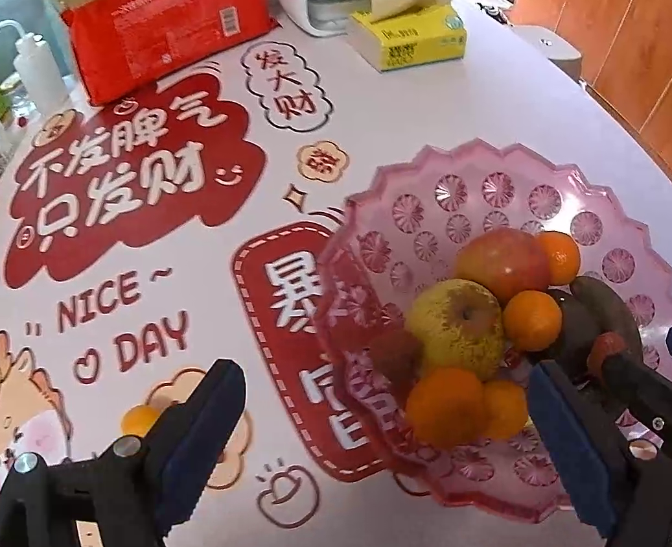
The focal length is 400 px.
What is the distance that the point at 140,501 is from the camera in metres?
0.063

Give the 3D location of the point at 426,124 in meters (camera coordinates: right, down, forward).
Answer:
(0.098, -0.165, 0.412)

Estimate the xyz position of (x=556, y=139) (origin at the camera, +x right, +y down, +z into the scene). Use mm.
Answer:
(261, -160, 406)

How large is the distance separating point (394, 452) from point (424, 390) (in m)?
0.038

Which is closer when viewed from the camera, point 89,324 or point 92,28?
point 89,324

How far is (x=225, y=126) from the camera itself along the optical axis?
16.35 inches

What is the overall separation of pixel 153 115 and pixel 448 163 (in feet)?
1.188

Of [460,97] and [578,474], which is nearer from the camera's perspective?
[578,474]

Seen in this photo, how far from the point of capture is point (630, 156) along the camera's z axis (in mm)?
396

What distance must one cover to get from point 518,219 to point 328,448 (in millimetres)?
237

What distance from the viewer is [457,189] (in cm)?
30.6

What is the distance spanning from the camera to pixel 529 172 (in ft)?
0.985

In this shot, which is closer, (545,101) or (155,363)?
(155,363)

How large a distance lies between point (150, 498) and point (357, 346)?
0.576ft

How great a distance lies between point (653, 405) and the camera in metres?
0.101

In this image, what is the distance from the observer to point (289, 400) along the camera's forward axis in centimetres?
27.4

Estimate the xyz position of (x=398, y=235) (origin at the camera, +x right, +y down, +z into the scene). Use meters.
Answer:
(0.046, -0.028, 0.292)

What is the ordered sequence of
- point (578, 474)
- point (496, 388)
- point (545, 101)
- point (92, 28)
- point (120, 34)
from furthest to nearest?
1. point (545, 101)
2. point (120, 34)
3. point (92, 28)
4. point (496, 388)
5. point (578, 474)

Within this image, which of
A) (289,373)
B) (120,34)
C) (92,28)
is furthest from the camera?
(120,34)

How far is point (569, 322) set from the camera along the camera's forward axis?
240 mm

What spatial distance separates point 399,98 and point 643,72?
64.17 inches

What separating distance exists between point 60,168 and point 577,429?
1.772 feet

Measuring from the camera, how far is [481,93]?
0.445 metres
